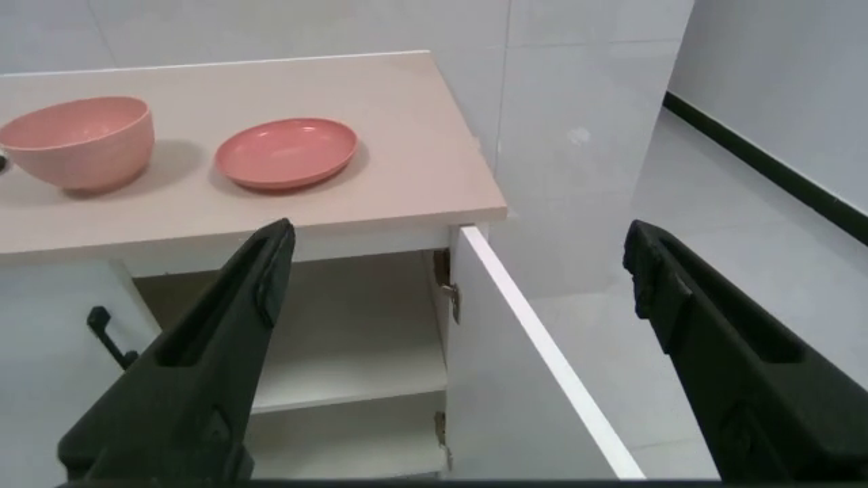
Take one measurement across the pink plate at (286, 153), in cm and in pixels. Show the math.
Real span ≈ 16.3 cm
Endpoints: (217, 165), (355, 142)
Apparent span = √((355 − 217)² + (165 − 142)²) = 140 px
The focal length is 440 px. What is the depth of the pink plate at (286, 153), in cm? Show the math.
Depth = focal length × real span / apparent span = 440 × 16.3 / 140 = 51.2 cm
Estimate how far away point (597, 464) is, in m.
0.294
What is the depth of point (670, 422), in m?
1.050
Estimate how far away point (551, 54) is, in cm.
96.8
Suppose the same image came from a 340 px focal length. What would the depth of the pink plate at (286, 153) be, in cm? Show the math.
Depth = focal length × real span / apparent span = 340 × 16.3 / 140 = 39.6 cm
